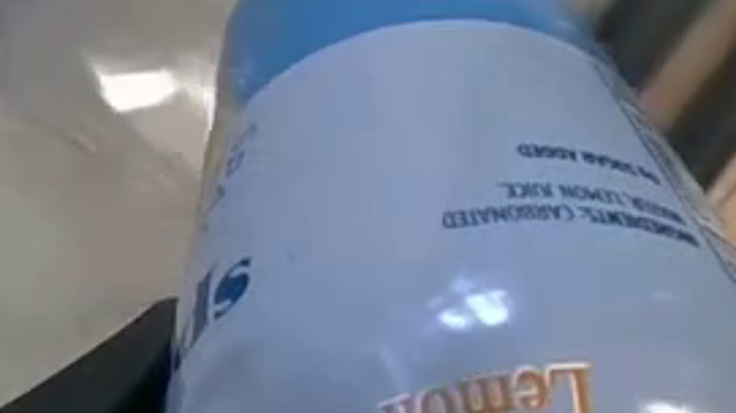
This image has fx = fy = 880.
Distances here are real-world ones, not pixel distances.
Query: What's the distance between point (248, 256) and point (101, 52)? Answer in a sentence.
Result: I'd say 185 millimeters.
Query: How far off is point (465, 161) from whoever took this picture? Tell me briefly.
Result: About 79 millimeters from the camera.
Query: How far does point (593, 218) lie from the point of view of this shot? Tell me briefly.
Result: Somewhere near 75 millimeters.
Query: Estimate depth: point (234, 224). Answer in a sentence.
Result: The camera is 87 millimeters from point (234, 224).
